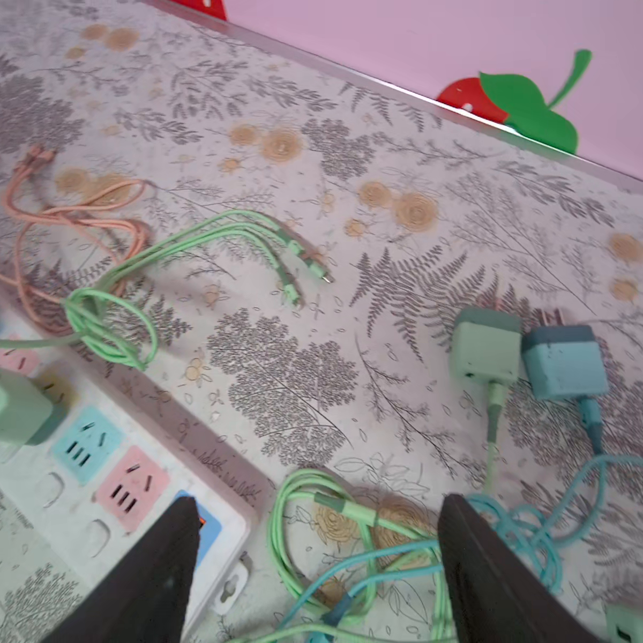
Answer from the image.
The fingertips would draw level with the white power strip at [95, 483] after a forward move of 9 centimetres.
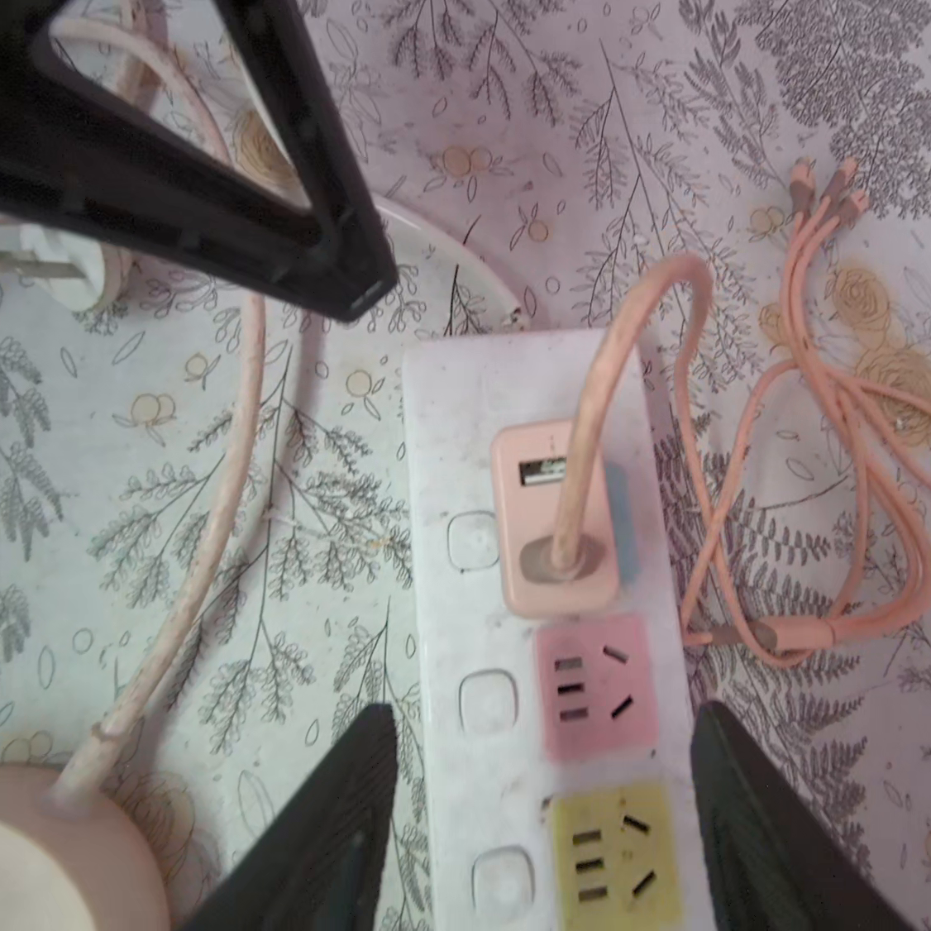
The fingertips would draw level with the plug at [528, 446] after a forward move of 5 centimetres.
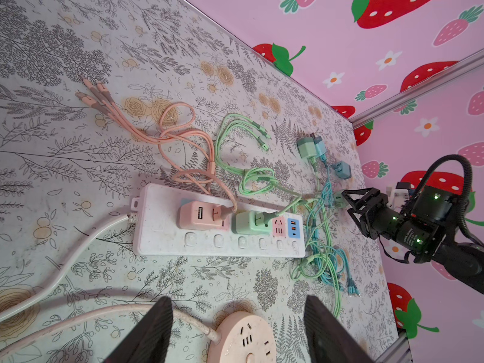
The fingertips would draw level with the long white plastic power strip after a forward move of 13 centimetres.
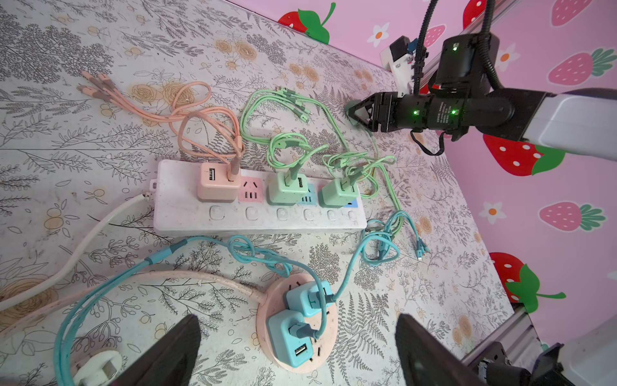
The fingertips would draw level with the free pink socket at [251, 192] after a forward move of 20 centimetres.
